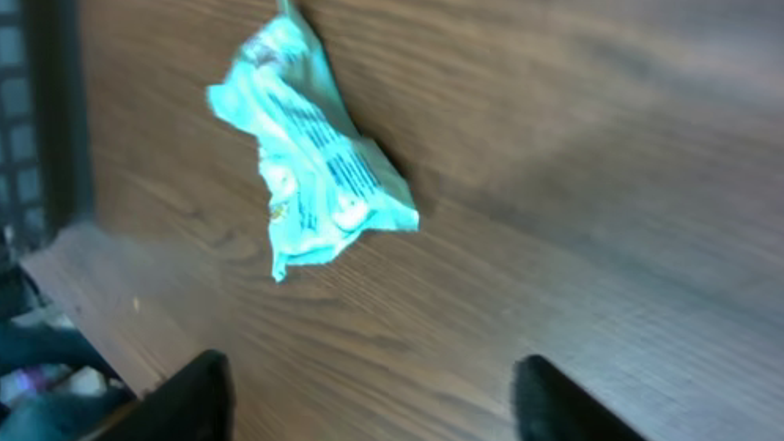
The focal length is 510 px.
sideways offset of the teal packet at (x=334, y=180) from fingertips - left by 0.021 metres
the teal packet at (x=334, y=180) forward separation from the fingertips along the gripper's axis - 0.118 metres
